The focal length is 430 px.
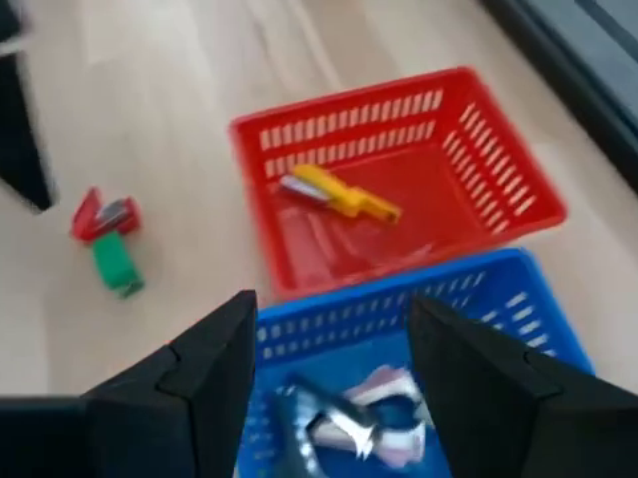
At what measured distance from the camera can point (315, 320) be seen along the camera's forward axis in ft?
0.687

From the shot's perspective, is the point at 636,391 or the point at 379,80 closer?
the point at 636,391

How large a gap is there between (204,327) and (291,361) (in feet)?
0.547

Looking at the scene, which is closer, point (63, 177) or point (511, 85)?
point (63, 177)

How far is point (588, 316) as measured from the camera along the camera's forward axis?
0.847 feet

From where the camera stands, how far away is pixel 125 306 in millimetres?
249

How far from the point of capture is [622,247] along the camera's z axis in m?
0.280

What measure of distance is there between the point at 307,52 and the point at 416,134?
0.121 m

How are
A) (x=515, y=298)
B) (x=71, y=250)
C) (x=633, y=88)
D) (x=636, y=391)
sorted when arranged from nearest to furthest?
(x=515, y=298) < (x=636, y=391) < (x=71, y=250) < (x=633, y=88)

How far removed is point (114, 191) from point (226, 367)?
250mm

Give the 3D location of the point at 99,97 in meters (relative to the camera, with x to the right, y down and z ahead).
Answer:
(-0.170, -0.110, 0.321)

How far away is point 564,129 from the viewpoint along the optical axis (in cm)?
32.2

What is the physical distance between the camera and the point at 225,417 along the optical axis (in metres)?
0.074

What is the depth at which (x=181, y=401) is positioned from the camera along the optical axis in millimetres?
55

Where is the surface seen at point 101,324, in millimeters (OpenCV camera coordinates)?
(-127, 50, 243)

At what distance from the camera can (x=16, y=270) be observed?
256mm

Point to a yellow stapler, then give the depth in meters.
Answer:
[338,194], 0.269 meters

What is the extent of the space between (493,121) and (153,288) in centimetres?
22.6
